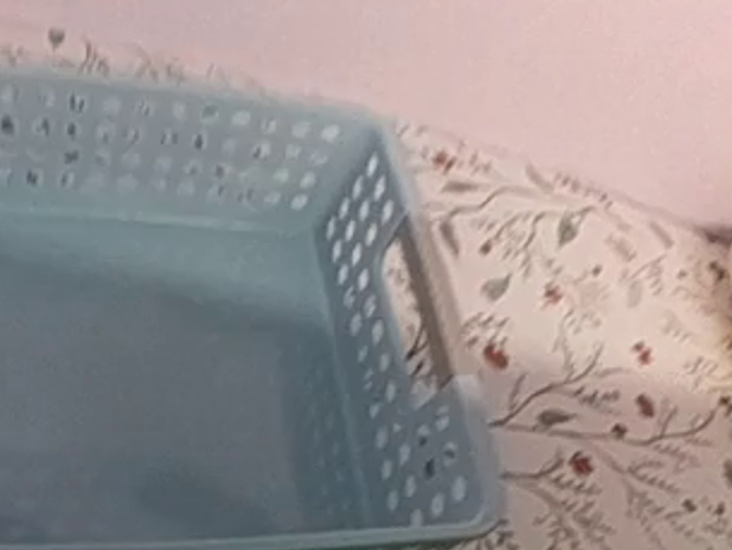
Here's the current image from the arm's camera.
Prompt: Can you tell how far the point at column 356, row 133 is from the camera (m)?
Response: 0.388m

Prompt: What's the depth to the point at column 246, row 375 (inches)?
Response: 14.5in

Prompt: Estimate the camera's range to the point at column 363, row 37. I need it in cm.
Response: 48.8cm

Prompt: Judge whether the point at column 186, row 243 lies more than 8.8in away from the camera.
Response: yes

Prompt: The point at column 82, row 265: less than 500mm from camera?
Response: yes

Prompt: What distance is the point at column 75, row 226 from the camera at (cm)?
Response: 38.1cm

